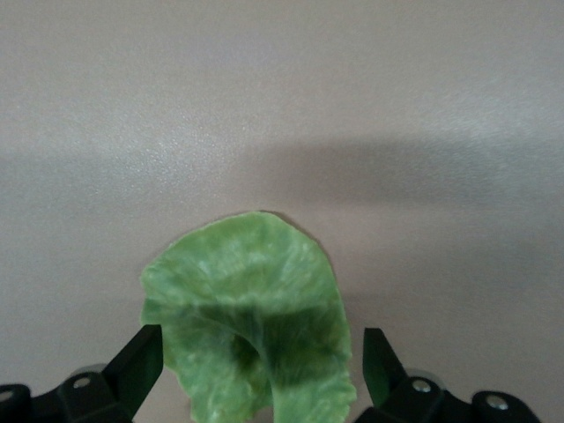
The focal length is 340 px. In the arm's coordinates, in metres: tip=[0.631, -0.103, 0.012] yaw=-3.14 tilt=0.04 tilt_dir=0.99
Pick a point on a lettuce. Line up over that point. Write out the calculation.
Lettuce: at (243, 295)
Where the gripper would land: (263, 344)
Gap right in the picture ≈ -0.009 m
Gap up in the picture ≈ 0.023 m
Picture right, in the arm's axes = (cos(yaw), sin(yaw)) = (cos(-3.14), sin(-3.14)) = (-1.000, -0.002)
Picture up, in the arm's axes = (-sin(yaw), cos(yaw)) = (0.002, -1.000)
Move = gap right · picture right + gap up · picture up = -0.009 · (-1.000, -0.002) + 0.023 · (0.002, -1.000) = (0.009, -0.023) m
New position = tip + move = (0.631, -0.103) + (0.009, -0.023) = (0.640, -0.126) m
Length of the move = √(0.009² + (-0.023)²) = 0.025 m
Lined up before the move (within 0.02 m)? 0.025 ≥ 0.02, so no
